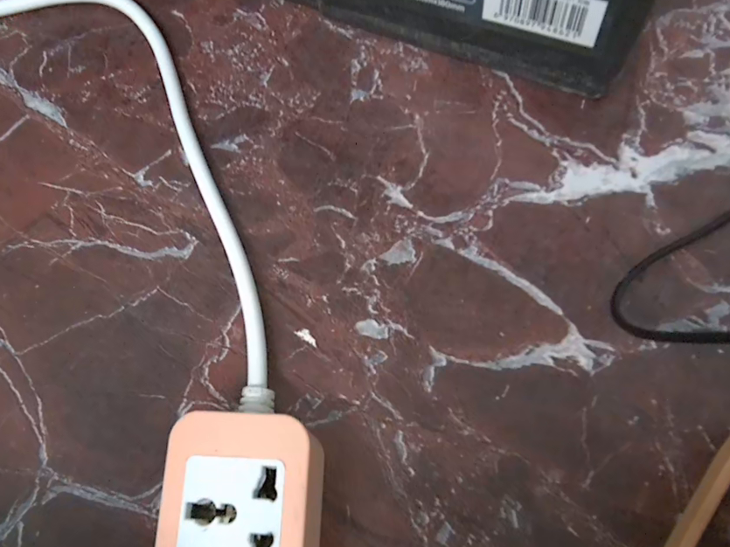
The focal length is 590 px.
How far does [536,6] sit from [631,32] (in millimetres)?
33

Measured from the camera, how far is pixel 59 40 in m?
0.31

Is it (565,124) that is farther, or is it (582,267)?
(565,124)

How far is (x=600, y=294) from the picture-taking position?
23.1 centimetres

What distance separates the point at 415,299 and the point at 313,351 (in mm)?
44

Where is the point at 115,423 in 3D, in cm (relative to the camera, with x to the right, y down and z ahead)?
(-10.1, 5.7, 22.3)

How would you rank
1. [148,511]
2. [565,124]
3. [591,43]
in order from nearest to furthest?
[148,511] → [591,43] → [565,124]

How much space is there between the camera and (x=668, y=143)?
25.3 centimetres

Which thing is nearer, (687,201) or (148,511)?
(148,511)

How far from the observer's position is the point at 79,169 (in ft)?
0.90

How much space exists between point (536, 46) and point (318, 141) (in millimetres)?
91

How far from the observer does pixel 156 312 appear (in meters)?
0.24

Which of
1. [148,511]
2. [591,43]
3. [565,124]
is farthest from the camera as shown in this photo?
[565,124]

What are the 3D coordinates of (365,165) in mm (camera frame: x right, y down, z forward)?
(-2, -41, 261)

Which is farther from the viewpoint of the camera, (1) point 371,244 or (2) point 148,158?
(2) point 148,158

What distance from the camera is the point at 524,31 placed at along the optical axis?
0.24m

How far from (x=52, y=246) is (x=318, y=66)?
0.473 feet

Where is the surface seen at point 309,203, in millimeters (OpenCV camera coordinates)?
(-25, -27, 256)

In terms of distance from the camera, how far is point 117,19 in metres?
0.31

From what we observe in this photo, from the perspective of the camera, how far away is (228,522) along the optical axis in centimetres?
17.5

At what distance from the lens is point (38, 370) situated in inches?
9.26

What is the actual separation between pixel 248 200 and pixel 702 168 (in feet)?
0.58

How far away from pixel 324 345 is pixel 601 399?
0.330 ft
